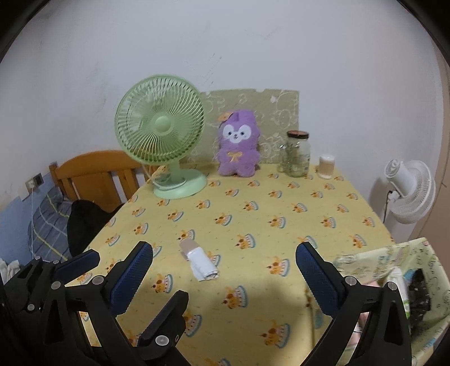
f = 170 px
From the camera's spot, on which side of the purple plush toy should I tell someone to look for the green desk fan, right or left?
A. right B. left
B. left

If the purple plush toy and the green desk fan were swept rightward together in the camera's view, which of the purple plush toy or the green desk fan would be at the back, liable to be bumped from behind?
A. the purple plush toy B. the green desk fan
B. the green desk fan

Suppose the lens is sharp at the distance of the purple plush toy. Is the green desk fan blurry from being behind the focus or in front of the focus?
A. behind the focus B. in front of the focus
B. in front of the focus

